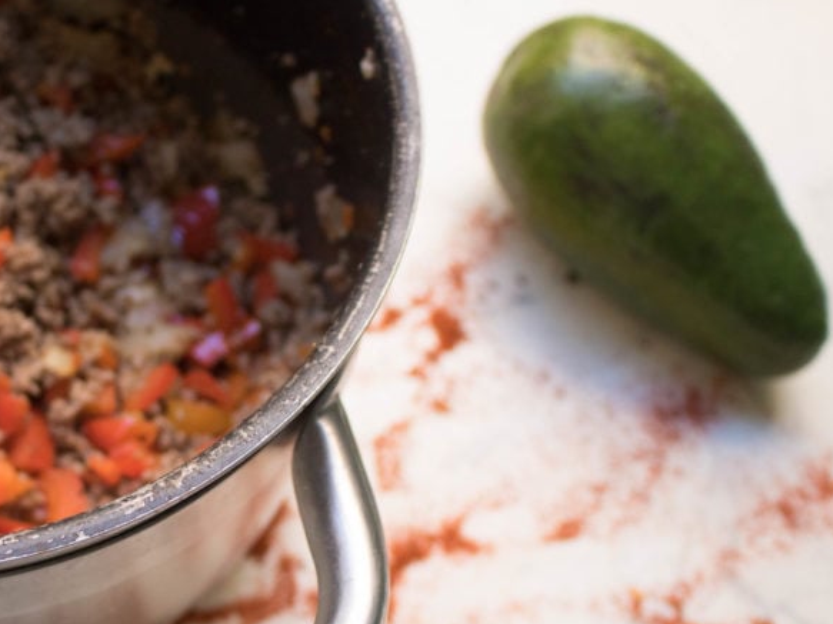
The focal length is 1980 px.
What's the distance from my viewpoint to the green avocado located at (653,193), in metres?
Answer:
roughly 0.515 metres
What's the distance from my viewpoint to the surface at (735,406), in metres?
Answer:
roughly 0.548 metres
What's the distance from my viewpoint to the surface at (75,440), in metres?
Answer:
roughly 0.500 metres
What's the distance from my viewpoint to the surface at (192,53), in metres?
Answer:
roughly 0.540 metres
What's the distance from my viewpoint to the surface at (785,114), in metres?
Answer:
roughly 0.581 metres
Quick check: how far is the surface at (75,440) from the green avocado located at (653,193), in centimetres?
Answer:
roughly 16.4 centimetres
